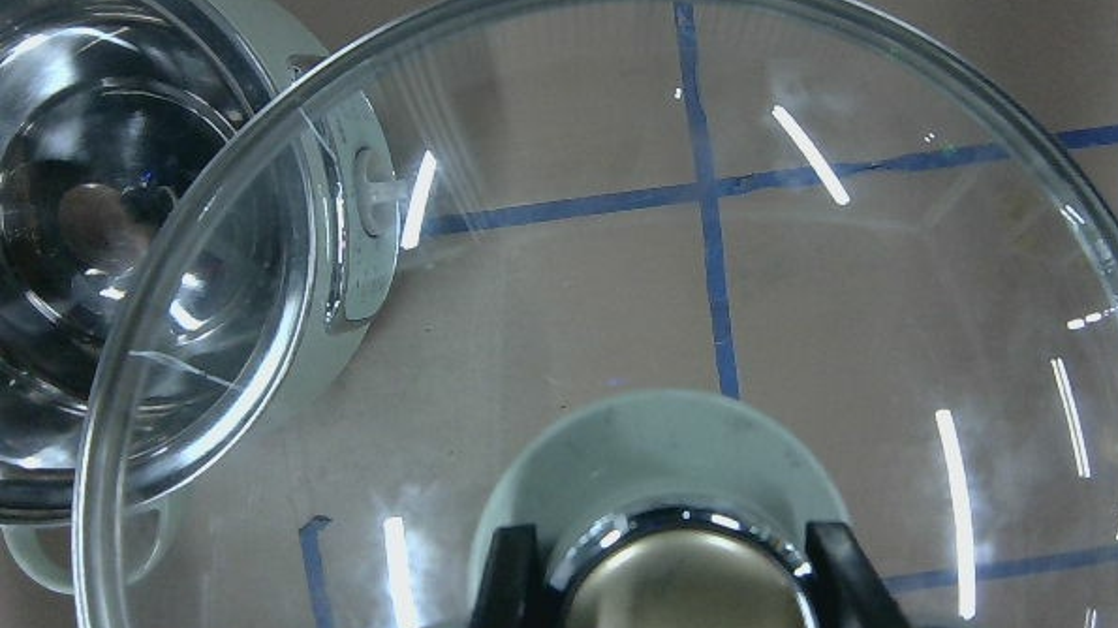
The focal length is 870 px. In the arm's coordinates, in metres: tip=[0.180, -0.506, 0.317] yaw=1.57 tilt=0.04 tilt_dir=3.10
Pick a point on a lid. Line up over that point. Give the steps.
Lid: pixel (632, 177)
Where the gripper would land: (671, 578)
Offset right in the image ≈ 0.003 m
Offset up in the image ≈ 0.084 m
Image right, in the arm's axes = (cos(yaw), sin(yaw)) = (cos(1.57), sin(1.57)) = (0.001, 1.000)
Image up, in the arm's axes = (-sin(yaw), cos(yaw)) = (-1.000, 0.001)
Move = offset right × image right + offset up × image up = 0.003 × (0.001, 1.000) + 0.084 × (-1.000, 0.001) = (-0.084, 0.003) m
Target = tip + move = (0.180, -0.506) + (-0.084, 0.003) = (0.096, -0.503) m
Length of the move = √((-0.084)² + 0.003²) = 0.084 m
Lined up before the move (within 0.02 m)? 0.084 ≥ 0.02, so no
